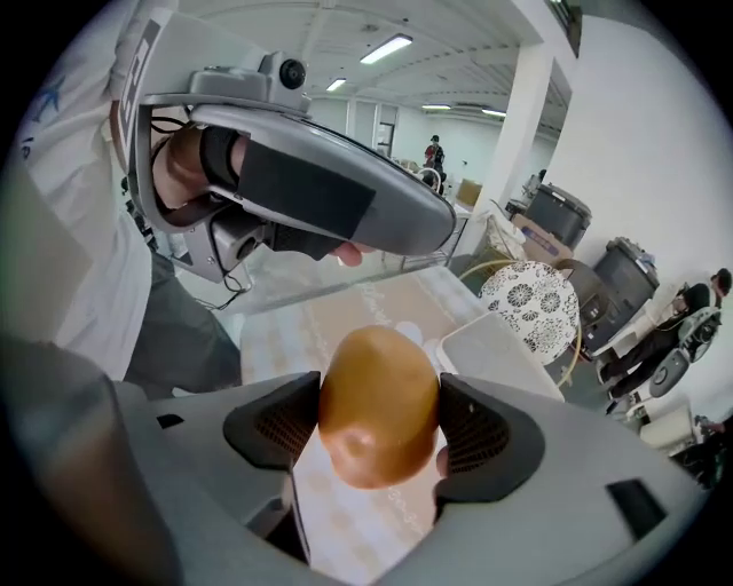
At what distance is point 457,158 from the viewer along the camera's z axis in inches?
154.76

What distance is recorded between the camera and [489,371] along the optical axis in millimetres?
302

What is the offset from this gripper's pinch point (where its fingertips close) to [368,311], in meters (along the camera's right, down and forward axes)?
(-0.005, -0.004, 0.305)

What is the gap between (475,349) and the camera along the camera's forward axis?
33.3cm

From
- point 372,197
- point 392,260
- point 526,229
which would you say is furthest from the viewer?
point 392,260

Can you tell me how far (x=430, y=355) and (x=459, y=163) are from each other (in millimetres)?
5753

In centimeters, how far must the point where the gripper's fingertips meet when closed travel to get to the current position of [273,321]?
34.5

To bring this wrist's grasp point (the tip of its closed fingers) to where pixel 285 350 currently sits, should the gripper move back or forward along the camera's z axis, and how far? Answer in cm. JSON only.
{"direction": "forward", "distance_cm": 22.0}

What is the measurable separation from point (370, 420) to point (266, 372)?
1.070 ft

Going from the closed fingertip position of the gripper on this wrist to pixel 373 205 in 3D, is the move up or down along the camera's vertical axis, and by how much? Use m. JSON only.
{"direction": "up", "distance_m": 0.081}

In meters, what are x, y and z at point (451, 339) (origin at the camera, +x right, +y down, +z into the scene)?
(0.168, 0.103, 0.345)

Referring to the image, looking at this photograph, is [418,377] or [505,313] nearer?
[418,377]

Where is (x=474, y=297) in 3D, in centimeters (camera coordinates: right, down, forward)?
(30.1, 1.7, 47.3)

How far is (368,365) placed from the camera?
8.0 centimetres

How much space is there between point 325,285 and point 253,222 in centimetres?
157.5

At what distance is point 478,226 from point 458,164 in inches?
160.39

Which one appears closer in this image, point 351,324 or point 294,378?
point 294,378

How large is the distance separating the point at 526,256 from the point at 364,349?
1530mm

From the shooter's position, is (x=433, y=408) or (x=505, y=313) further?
(x=505, y=313)

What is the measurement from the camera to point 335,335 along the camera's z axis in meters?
0.36

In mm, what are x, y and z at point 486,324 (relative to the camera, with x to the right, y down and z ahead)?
(274, 81, 375)

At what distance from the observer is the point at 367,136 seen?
4456 millimetres

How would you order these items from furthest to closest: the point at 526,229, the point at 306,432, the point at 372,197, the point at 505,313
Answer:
the point at 526,229
the point at 505,313
the point at 306,432
the point at 372,197

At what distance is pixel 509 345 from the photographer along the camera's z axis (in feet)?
1.12

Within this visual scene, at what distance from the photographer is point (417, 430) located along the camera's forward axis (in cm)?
6.4

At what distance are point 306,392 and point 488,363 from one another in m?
0.38

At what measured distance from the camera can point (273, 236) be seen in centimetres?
12.1
